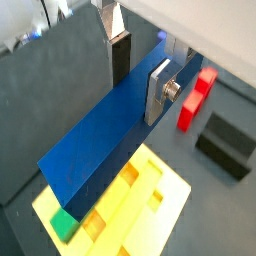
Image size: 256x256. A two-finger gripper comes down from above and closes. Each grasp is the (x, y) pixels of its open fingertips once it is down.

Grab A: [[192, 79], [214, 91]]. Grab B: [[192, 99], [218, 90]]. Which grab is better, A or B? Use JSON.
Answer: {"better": "A", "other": "slips"}

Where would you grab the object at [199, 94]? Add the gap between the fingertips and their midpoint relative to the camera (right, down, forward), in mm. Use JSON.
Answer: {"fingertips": [[190, 83], [212, 93]], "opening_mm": 61, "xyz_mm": [210, -84, 428]}

